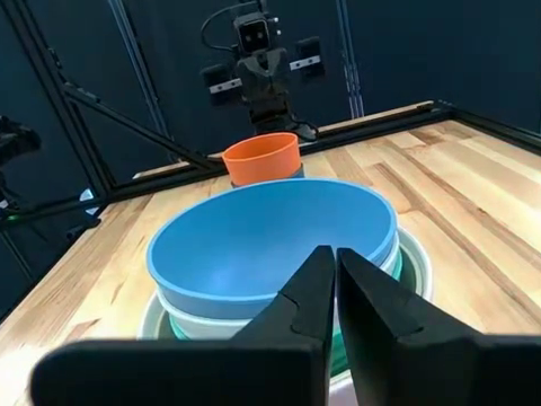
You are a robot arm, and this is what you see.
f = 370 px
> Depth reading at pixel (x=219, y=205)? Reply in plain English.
Along the camera's viewing axis, pixel (x=219, y=205) is 0.251 m out.
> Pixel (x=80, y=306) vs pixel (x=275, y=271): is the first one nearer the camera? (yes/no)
No
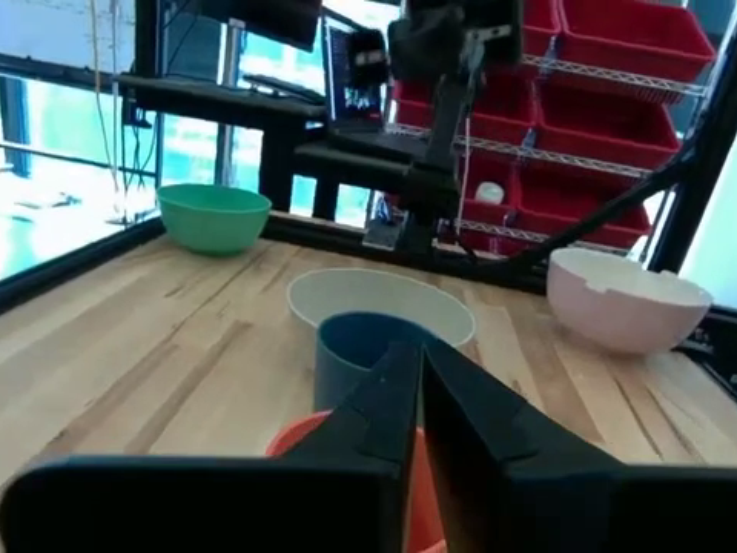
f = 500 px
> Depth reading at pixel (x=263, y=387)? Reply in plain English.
Along the camera's viewing axis, pixel (x=263, y=387) is 0.406 m out.
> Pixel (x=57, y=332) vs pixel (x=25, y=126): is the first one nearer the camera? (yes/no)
Yes
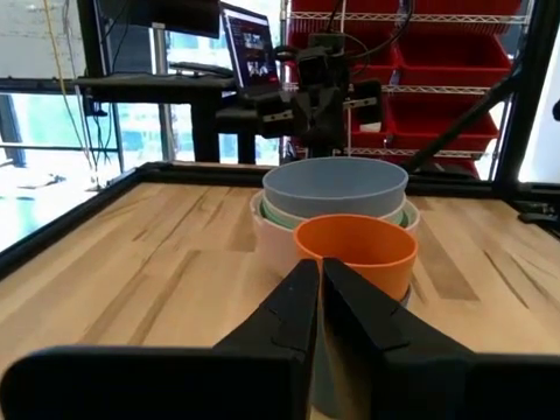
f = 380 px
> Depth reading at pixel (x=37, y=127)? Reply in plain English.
Along the camera's viewing axis, pixel (x=37, y=127) is 3.329 m out.
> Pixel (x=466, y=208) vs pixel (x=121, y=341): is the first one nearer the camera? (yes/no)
No
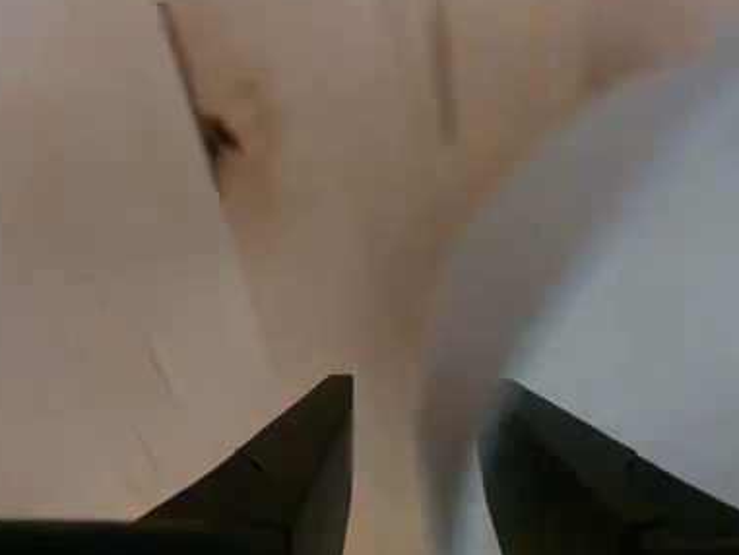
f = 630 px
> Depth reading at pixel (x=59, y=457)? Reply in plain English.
Along the camera's viewing axis, pixel (x=59, y=457) is 0.158 m out.
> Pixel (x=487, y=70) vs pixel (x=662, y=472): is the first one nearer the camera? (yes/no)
No
